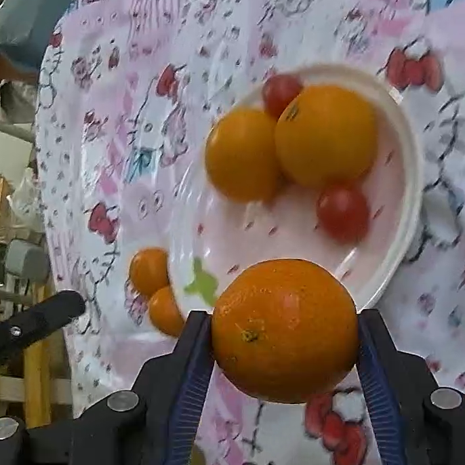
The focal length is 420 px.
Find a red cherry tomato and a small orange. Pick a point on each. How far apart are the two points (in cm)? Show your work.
Red cherry tomato: pixel (340, 207), depth ≈ 22.6 cm
Small orange: pixel (284, 326), depth ≈ 10.3 cm
Offset across the image ≈ 4.5 cm
Depth offset = 22.6 - 10.3 = 12.3 cm
Straight-line distance = sqrt(offset across the image^2 + depth offset^2) = sqrt(4.5^2 + 12.3^2) = 13.1 cm
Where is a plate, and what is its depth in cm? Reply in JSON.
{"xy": [216, 237], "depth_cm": 31.1}
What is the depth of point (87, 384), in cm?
34.2
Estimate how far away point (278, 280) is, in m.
0.111
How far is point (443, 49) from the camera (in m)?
0.219
